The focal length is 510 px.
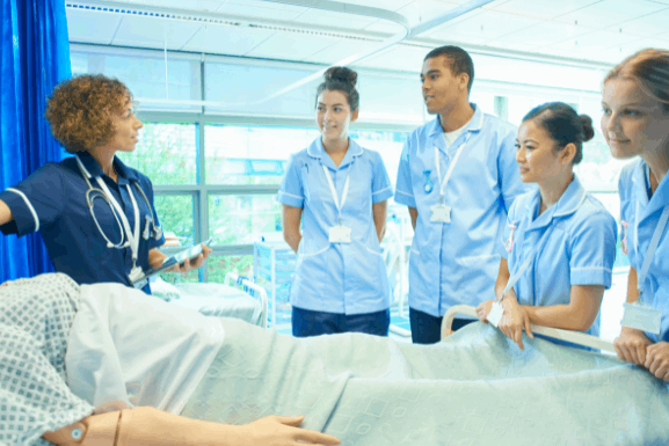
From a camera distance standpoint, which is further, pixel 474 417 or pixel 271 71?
pixel 271 71

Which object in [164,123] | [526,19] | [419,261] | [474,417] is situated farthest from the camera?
[164,123]

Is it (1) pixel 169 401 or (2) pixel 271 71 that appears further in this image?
(2) pixel 271 71

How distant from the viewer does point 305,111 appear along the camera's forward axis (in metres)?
5.61

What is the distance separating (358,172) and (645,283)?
3.91 feet

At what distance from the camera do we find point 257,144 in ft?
18.1

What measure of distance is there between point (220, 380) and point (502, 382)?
0.64 metres

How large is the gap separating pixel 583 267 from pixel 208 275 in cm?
430

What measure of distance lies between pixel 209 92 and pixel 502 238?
398cm

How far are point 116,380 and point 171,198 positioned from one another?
14.2 ft

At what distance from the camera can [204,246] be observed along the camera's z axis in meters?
1.81

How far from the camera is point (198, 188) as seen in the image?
513cm

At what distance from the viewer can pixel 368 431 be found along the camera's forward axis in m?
1.08

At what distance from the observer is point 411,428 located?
1.09m

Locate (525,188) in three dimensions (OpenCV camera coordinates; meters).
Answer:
(0.72, -0.13, 1.98)

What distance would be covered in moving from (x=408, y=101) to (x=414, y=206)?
4.31 metres

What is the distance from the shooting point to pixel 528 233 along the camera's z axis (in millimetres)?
1655

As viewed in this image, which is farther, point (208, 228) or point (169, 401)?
point (208, 228)

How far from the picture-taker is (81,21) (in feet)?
13.1

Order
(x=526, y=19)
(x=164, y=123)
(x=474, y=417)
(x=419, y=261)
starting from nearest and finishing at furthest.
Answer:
(x=474, y=417) → (x=419, y=261) → (x=526, y=19) → (x=164, y=123)

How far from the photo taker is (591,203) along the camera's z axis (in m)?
1.54

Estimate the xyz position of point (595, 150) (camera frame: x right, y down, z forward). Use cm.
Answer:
(318, -89, 648)

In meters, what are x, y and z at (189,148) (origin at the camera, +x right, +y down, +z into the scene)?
(-1.47, -0.75, 5.17)
